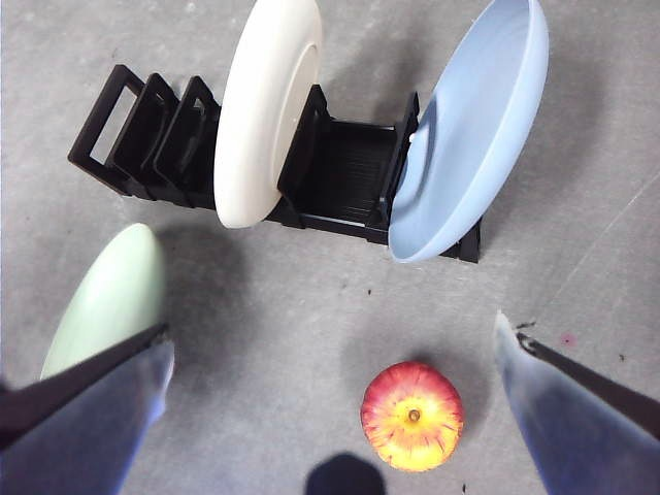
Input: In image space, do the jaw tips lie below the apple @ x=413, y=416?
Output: No
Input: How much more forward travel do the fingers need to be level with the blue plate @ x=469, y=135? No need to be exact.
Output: Around 249mm
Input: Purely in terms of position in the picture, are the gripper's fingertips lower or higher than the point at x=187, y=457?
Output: Higher
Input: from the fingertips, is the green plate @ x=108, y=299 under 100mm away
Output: No
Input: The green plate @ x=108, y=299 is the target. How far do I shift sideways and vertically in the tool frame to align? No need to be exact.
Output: Left: 198mm, down: 117mm
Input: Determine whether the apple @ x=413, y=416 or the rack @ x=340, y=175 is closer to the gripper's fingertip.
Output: The apple
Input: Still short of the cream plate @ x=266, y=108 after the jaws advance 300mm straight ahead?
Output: No
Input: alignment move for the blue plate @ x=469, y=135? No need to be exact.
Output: Right: 102mm, up: 22mm
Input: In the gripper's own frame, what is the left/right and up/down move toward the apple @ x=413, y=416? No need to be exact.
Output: Right: 49mm, down: 142mm
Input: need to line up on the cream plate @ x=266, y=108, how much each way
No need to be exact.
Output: Left: 45mm, up: 47mm
